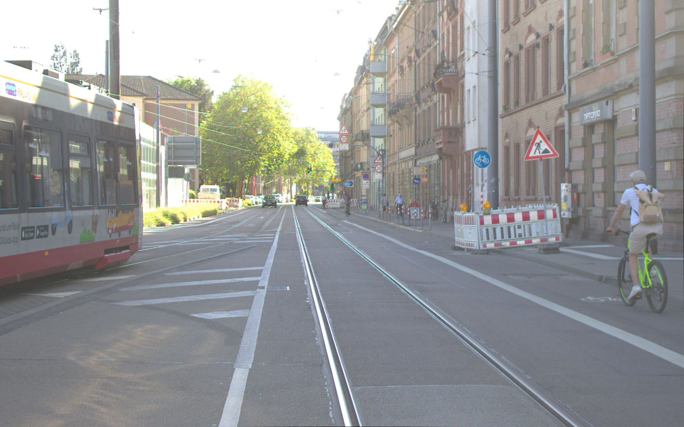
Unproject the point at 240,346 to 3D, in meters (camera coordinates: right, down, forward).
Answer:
(-0.97, 1.34, 11.96)

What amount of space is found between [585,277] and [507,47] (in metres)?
28.0

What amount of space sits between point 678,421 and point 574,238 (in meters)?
23.8

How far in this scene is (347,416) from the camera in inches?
331

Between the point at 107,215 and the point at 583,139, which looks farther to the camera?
the point at 583,139

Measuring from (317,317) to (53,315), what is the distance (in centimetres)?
317

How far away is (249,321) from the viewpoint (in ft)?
46.9

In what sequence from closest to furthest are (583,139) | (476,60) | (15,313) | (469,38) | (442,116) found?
(15,313), (583,139), (476,60), (469,38), (442,116)

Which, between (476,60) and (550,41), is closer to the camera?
(550,41)

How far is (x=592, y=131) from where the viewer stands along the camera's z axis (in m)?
35.7

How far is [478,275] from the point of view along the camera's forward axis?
892 inches

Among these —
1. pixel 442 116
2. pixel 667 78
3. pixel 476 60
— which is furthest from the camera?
pixel 442 116

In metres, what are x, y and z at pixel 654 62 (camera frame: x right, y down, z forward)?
(6.74, -3.13, 26.07)

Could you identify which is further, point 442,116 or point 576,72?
point 442,116

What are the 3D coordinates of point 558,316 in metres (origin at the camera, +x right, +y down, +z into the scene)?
(2.74, 1.34, 15.26)

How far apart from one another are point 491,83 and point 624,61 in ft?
63.1

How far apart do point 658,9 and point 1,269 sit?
1604 centimetres

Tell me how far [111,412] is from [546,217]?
961 inches

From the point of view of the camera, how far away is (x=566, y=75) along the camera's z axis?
3893 centimetres

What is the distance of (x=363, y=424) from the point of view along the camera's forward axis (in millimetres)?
8205

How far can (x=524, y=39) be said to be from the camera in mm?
46566

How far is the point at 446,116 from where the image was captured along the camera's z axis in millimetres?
72144

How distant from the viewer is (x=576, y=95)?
37565mm
